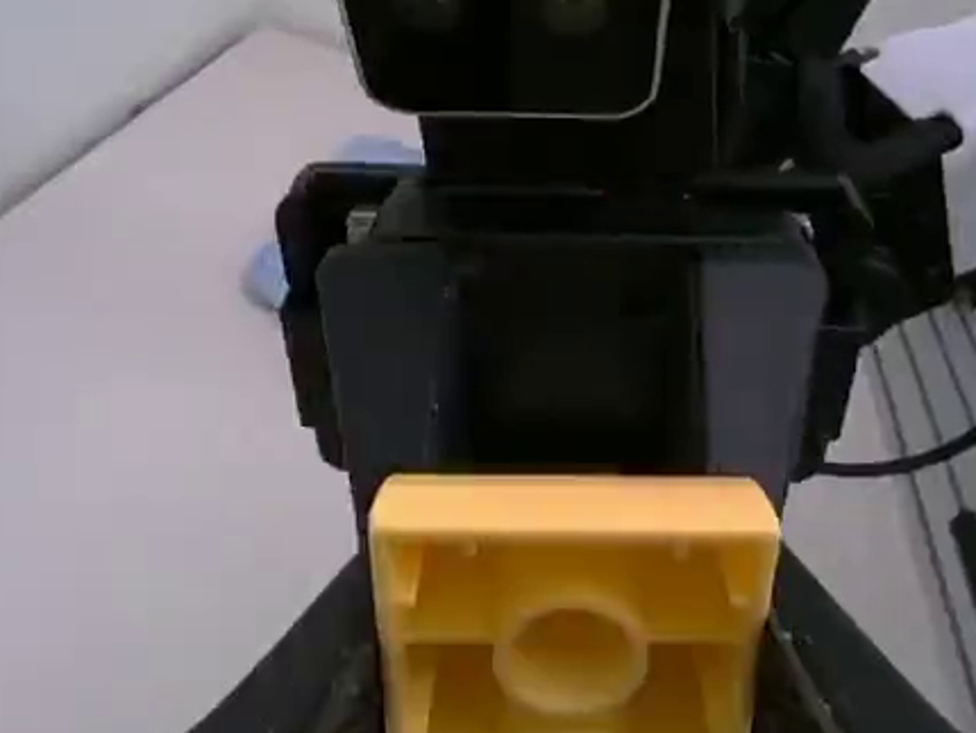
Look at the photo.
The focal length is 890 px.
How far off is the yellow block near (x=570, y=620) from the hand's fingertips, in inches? about 0.9 inches
